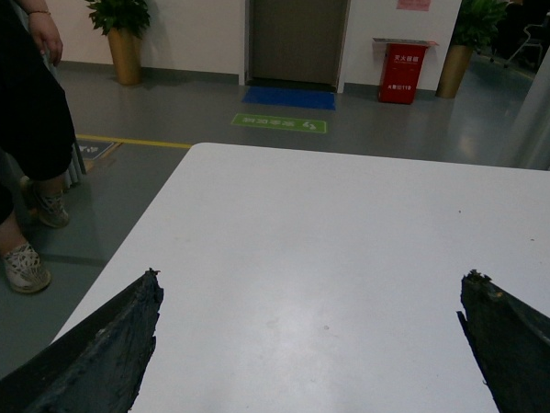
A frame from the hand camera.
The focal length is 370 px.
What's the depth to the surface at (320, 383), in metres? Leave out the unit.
0.299

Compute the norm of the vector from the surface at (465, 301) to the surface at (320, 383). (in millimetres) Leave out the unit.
235

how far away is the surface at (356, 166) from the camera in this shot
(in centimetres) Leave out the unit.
68.7

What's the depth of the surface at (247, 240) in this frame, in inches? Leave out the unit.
18.7

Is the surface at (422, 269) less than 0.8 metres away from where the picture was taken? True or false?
True.

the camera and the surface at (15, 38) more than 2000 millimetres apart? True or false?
False.

